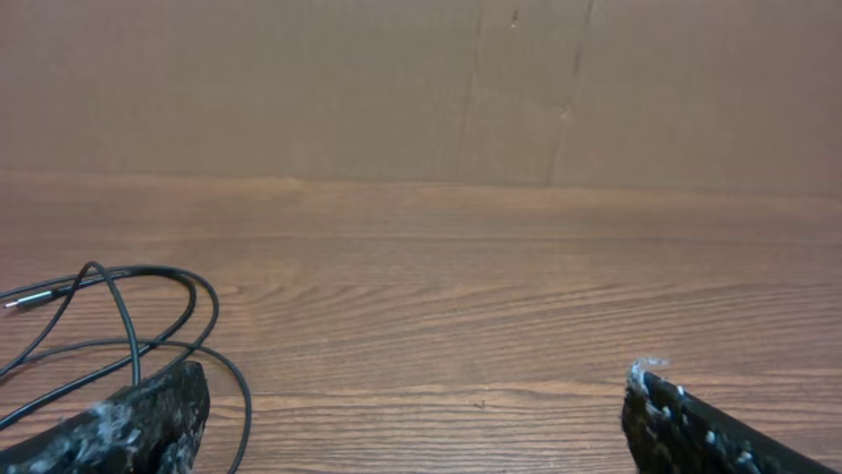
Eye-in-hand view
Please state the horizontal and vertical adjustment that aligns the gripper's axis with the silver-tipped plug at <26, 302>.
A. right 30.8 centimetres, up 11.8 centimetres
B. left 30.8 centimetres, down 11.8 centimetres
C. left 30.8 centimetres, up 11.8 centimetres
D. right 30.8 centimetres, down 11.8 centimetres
B. left 30.8 centimetres, down 11.8 centimetres
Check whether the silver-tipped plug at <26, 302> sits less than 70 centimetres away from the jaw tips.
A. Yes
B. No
A. Yes
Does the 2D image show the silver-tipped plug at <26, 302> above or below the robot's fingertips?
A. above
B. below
A. above
